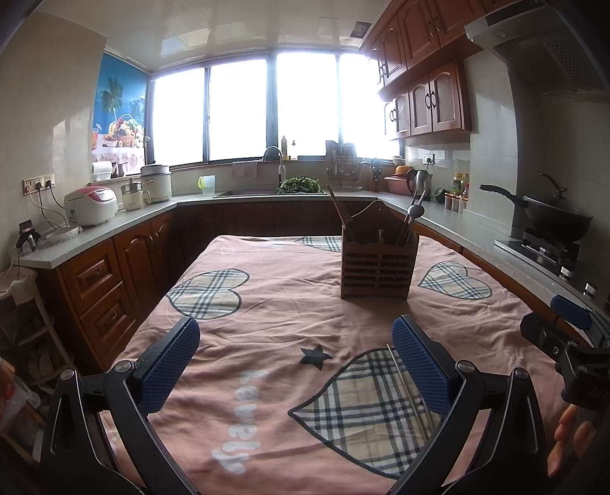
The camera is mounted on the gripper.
Checking: how far is pixel (379, 130) from my camera right now, in cm? Roughly is fine.
roughly 195 centimetres

I need to know which of pixel (333, 431) and pixel (317, 71) is farther from the camera.
pixel (317, 71)

What is the depth value of pixel (157, 76), in cm? Roughly is fine.
roughly 173 centimetres

Depth estimate for pixel (211, 86), please. [cm] Roughly is fine.
roughly 190 centimetres

From where this photo was taken, how far away is pixel (254, 147), in cm? Roughly is fine.
roughly 212 centimetres

